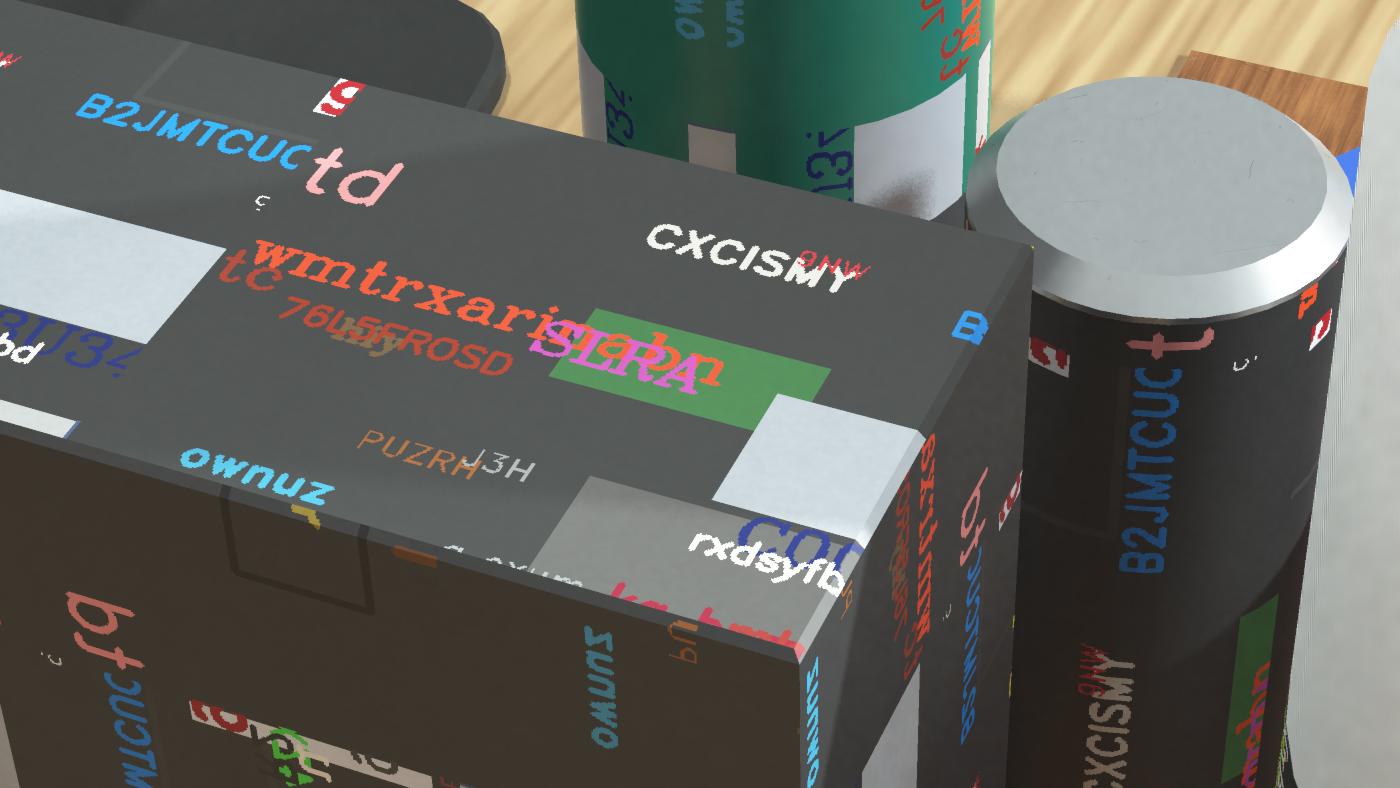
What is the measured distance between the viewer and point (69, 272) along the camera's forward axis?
30.5 cm

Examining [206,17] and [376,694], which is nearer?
[376,694]

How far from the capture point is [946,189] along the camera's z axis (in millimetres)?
603

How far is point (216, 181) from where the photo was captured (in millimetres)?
315

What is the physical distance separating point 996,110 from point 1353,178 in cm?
9.3

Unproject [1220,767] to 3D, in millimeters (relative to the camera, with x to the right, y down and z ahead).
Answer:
(78, 56, 500)

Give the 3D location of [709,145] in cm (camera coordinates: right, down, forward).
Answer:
(0.2, -4.3, 58.3)

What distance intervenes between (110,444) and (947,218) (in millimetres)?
337

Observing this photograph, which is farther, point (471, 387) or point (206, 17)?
point (206, 17)

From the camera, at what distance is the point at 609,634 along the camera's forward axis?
273 mm

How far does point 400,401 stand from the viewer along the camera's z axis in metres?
0.29

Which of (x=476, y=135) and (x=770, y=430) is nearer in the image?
(x=770, y=430)

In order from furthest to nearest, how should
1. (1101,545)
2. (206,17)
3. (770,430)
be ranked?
1. (206,17)
2. (1101,545)
3. (770,430)

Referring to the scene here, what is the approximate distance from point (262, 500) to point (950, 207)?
339mm

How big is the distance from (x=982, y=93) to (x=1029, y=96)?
9.8 cm

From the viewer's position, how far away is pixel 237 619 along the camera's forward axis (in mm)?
292

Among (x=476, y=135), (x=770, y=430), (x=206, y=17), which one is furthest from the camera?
(x=206, y=17)

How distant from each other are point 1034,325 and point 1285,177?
0.133 feet

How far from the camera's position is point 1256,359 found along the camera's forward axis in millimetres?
446

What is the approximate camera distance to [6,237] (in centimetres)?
30.9

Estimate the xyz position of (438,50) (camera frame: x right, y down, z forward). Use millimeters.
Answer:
(-55, -72, 699)

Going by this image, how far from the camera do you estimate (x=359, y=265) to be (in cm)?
30.4

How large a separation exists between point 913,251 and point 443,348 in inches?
1.73
